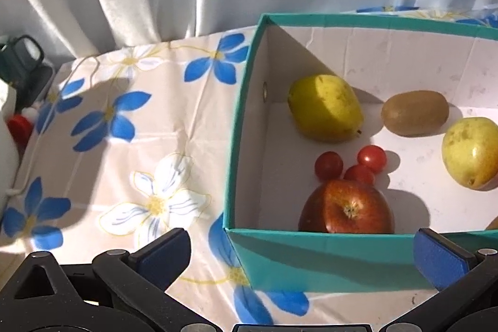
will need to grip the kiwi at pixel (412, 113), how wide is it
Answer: about 1.8 inches
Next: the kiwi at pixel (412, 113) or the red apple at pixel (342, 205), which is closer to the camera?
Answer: the red apple
